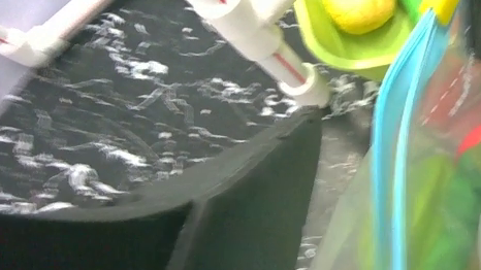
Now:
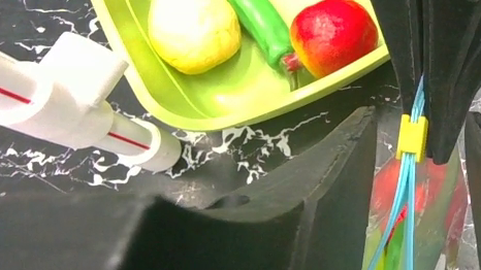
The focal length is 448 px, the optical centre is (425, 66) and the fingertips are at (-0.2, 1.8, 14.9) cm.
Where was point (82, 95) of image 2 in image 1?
[260, 11]
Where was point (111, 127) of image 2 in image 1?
[278, 49]
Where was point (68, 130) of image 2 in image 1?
[247, 37]
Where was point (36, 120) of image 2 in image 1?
[227, 19]
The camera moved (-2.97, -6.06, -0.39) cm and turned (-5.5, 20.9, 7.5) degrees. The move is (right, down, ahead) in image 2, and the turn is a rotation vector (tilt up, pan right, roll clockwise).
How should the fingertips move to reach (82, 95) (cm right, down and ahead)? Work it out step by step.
Match in image 1: (260, 11)
Lens distortion: small
Corrected for the turn = (260, 11) rotated by (5.5, -20.9, -7.5) degrees = (17, -12)
Disparity in y = -12 - 95 = -107 px
Pixels from centre = -12 - 66 = -78 px
Depth = (focal length * move down - pixels from centre * move ahead) / disparity = (448 * (-6.06) - (-78) * (-0.39)) / (-107) = (-2714.88 - 30.42) / (-107) = -2745.3 / (-107) = 25.7 cm
Right of the camera ≈ -20.0 cm
Down from the camera ≈ 1.7 cm
Offset = (right, down, depth) - fingertips = (-20.0, 1.7, 25.7) - (-0.2, 1.8, 14.9) = (-19.8, -0.1, 10.8) cm
If I closed now, would that point be between the fingertips? no
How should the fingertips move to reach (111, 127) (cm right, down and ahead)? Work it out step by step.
Match in image 1: (278, 49)
Lens distortion: small
Corrected for the turn = (278, 49) rotated by (5.5, -20.9, -7.5) degrees = (55, 33)
Disparity in y = 33 - 127 = -94 px
Pixels from centre = 33 - 66 = -33 px
Depth = (focal length * move down - pixels from centre * move ahead) / disparity = (448 * (-6.06) - (-33) * (-0.39)) / (-94) = (-2714.88 - 12.87) / (-94) = -2727.75 / (-94) = 29.0 cm
Right of the camera ≈ -20.6 cm
Down from the camera ≈ 4.0 cm
Offset = (right, down, depth) - fingertips = (-20.6, 4.0, 29.0) - (-0.2, 1.8, 14.9) = (-20.4, 2.2, 14.1) cm
If I closed now, would that point be between the fingertips? no
